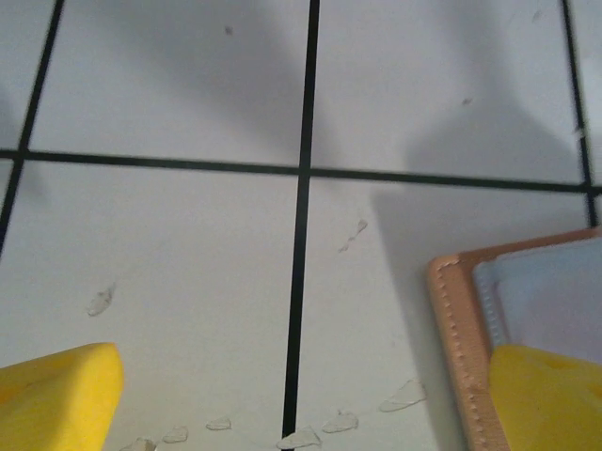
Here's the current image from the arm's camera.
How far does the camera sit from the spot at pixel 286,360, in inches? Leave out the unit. 4.5
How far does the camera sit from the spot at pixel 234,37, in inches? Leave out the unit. 5.6
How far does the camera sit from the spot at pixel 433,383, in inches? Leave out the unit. 4.4
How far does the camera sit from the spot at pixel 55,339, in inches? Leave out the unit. 4.5
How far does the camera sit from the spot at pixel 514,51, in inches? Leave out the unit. 5.6
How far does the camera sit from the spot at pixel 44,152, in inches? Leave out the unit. 5.1
